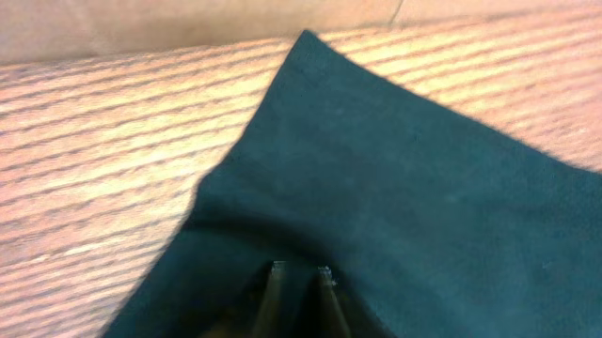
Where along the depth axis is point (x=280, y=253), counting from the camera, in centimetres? 10.1 cm
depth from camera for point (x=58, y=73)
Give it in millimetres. 127 mm
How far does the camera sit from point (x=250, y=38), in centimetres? 14.3 cm
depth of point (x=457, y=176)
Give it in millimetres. 120 mm
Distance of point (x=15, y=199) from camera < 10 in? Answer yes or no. yes
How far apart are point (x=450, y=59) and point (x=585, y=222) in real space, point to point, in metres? 0.098 m
